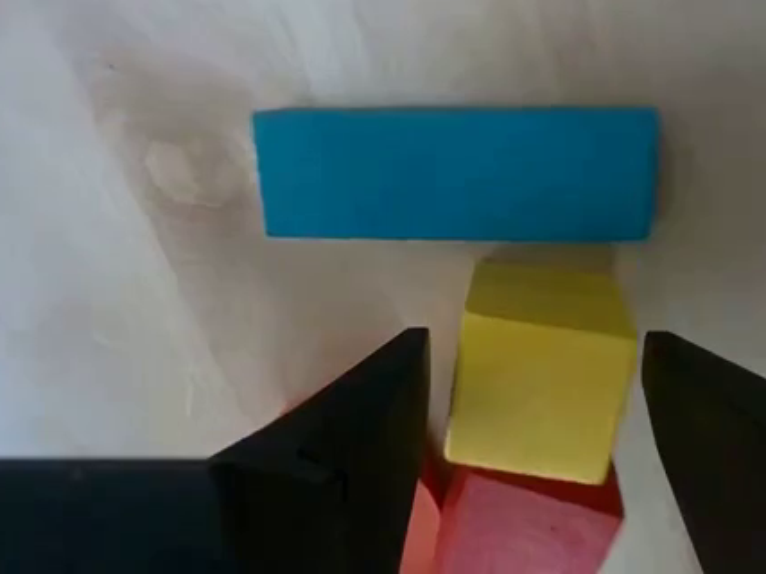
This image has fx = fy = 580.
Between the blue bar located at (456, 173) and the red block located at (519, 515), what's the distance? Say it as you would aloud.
Three inches.
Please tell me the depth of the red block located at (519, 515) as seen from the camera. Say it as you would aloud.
Four inches.
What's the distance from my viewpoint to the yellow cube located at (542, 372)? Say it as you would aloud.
Four inches.
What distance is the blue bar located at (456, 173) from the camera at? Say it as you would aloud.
Four inches.
